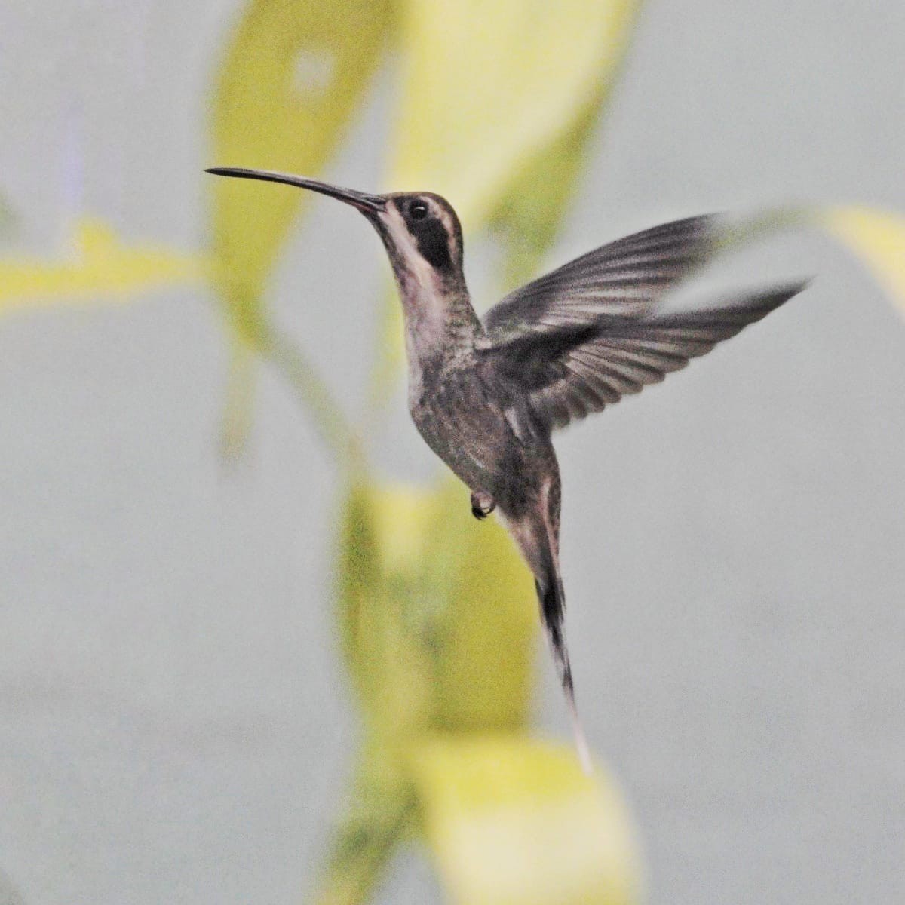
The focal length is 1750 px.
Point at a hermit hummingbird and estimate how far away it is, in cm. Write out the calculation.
Location: (538, 357)
Edges: (434, 194), (587, 765)
Apparent size = √((587 - 434)² + (765 - 194)²) = 591 px
Real size ≈ 12.0 cm
Distance from the camera = focal length × real size / apparent size = 1750 × 12.0 / 591 = 35.5 cm
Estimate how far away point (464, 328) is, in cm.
34.9
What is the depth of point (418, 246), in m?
0.340
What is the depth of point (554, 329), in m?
0.360
